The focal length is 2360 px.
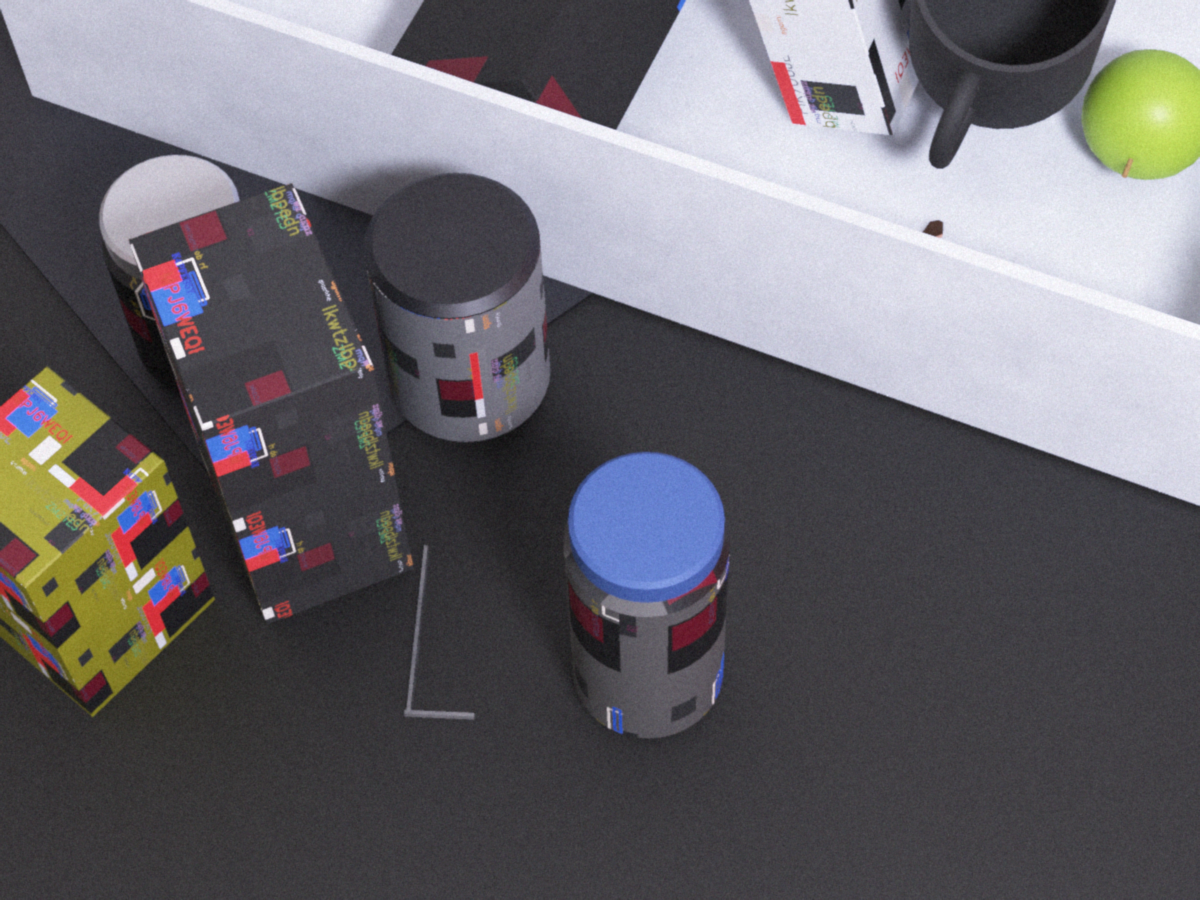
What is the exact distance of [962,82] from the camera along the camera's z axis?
3.353 ft

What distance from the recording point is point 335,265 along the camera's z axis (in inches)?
43.80

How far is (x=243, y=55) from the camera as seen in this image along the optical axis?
1.058 m

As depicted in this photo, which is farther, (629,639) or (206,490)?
(206,490)

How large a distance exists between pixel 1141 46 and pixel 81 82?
0.518m

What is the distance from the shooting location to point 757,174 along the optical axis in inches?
44.48

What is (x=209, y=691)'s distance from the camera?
1.007 meters

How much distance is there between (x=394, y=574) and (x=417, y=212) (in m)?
0.159

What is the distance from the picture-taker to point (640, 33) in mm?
1099

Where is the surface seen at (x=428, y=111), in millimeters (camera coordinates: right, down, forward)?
(-75, -148, 1033)

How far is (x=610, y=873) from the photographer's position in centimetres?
96.2

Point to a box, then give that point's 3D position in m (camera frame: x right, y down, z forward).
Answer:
(89, 544), at (-0.198, 0.037, 0.915)

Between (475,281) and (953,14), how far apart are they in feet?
0.949

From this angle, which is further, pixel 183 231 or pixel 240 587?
pixel 240 587

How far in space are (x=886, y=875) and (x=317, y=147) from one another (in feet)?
1.386

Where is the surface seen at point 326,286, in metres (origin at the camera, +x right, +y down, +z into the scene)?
(-0.105, -0.063, 0.903)

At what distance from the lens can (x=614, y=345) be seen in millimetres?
1090

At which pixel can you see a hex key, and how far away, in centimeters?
[415, 652], 101.1 centimeters

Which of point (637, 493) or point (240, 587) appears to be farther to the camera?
point (240, 587)
